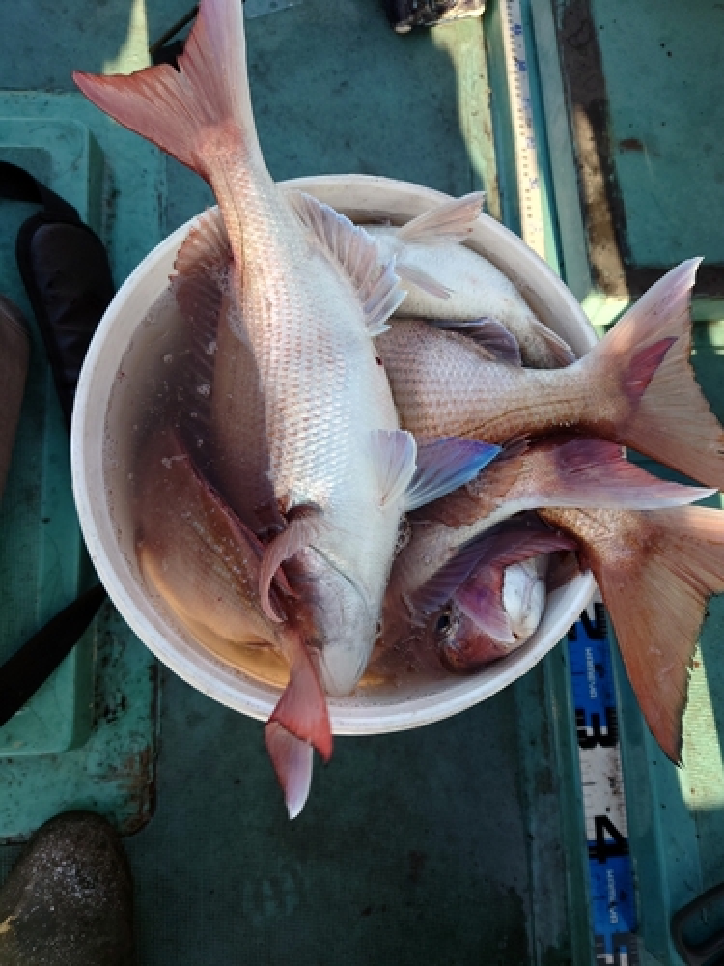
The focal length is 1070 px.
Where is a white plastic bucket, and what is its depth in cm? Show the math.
Location: (114, 454)
Edge pixels: (257, 717), (331, 176)
Apparent size = √((331 − 257)² + (717 − 176)²) = 546 px
Physical size ≈ 38.0 cm
Depth = focal length × physical size / apparent size = 1070 × 38.0 / 546 = 74.5 cm
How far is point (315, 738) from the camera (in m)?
0.601
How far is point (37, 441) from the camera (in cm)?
92.8
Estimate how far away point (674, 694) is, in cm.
70.7
